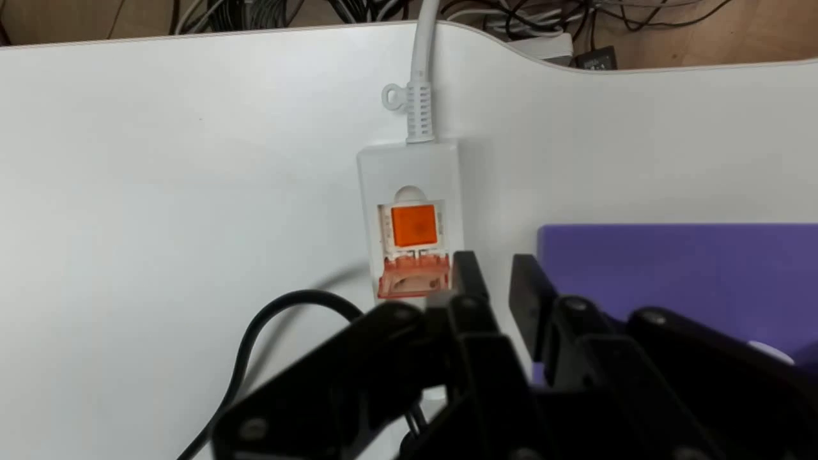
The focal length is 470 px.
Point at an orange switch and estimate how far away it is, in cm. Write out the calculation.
Position in the image: (413, 218)
Edge pixels: (393, 227), (435, 223)
Size in the image = sqrt((435 - 393)^2 + (227 - 223)^2) = 42 px
Real size ≈ 2.2 cm
Depth = focal length * real size / size in the image = 470 * 2.2 / 42 = 24.6 cm
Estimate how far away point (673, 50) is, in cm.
94.7
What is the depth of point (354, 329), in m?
0.11
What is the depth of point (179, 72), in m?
0.26
